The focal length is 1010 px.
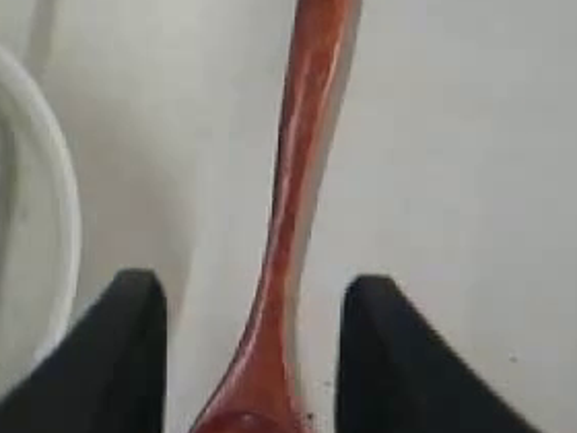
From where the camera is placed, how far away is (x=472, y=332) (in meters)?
0.279

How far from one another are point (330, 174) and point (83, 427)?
208 millimetres

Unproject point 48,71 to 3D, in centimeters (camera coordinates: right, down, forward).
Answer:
(-7.2, -4.3, 29.8)

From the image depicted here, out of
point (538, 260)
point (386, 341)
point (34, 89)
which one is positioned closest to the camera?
point (386, 341)

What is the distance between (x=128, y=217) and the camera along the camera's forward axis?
0.293 metres

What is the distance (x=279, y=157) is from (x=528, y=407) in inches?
3.61

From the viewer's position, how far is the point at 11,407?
0.279ft

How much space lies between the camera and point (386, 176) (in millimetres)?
284

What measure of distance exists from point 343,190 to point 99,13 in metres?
0.090

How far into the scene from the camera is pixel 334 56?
0.923 feet

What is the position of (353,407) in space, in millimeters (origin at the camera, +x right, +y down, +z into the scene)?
(7, 20, 111)

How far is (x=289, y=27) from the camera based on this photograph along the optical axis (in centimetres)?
28.9

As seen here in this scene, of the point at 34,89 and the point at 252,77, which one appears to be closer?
the point at 34,89

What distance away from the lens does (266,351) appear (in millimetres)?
280

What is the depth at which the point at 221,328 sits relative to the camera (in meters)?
0.288

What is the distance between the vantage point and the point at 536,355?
27.7 cm

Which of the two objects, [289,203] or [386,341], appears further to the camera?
[289,203]

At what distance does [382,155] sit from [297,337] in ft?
0.181

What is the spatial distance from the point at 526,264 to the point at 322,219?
5.5 centimetres

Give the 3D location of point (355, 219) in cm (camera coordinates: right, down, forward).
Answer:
(1.8, 0.1, 28.5)

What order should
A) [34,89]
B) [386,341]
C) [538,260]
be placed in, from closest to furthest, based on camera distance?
[386,341] → [34,89] → [538,260]

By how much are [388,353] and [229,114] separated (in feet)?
0.651
